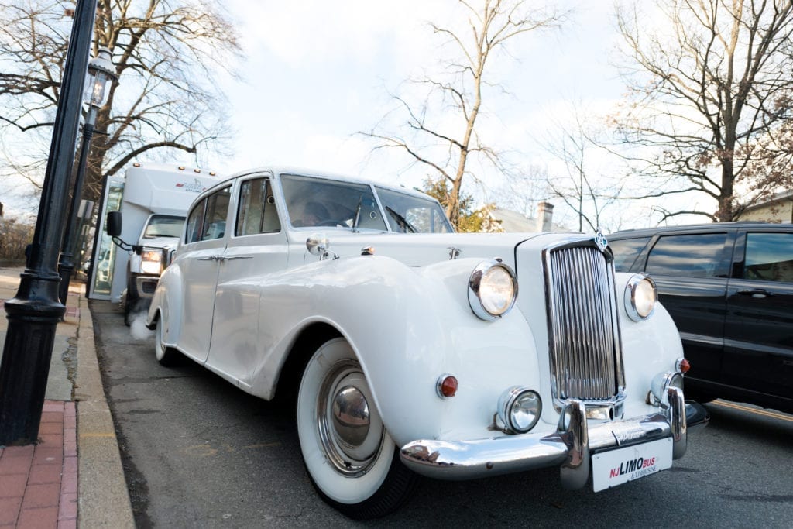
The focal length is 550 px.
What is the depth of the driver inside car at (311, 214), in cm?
394.1
